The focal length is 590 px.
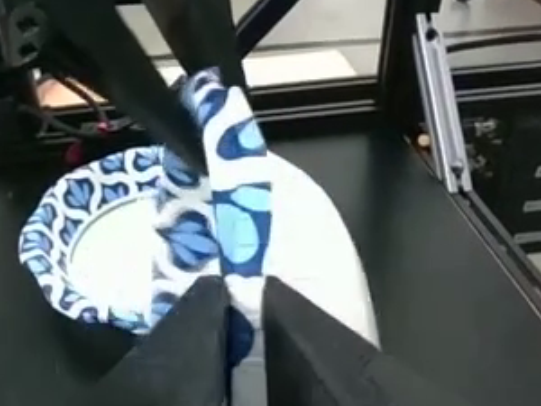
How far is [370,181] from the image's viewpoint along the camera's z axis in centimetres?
50.5

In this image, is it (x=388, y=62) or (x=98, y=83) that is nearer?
(x=98, y=83)

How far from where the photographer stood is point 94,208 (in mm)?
433

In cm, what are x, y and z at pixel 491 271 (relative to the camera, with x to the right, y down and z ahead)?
(14.7, 4.6, 42.1)

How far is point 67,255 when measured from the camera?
0.396 m

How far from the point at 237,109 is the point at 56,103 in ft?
1.598

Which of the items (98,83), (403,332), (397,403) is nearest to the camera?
(397,403)

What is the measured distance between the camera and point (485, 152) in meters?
0.624

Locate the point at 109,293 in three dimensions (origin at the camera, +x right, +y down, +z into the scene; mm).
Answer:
(-109, 61, 382)

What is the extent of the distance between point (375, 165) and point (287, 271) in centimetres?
42.4

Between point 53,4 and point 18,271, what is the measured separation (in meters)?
0.298

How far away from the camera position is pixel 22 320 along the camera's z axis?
1.200 ft

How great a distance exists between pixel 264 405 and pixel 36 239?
315 mm

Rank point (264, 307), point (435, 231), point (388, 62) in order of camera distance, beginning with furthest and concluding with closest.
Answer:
point (388, 62) → point (435, 231) → point (264, 307)

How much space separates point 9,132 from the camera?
0.507 metres

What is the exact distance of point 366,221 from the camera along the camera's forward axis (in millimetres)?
462

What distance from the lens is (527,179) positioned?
64.5cm

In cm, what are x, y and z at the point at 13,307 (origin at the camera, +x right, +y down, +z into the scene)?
(-17.3, 7.1, 37.4)

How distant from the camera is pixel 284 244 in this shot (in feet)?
0.385

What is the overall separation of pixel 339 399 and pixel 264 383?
3.1 centimetres

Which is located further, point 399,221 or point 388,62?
point 388,62

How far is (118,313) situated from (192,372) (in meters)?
0.267

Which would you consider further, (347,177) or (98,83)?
(347,177)
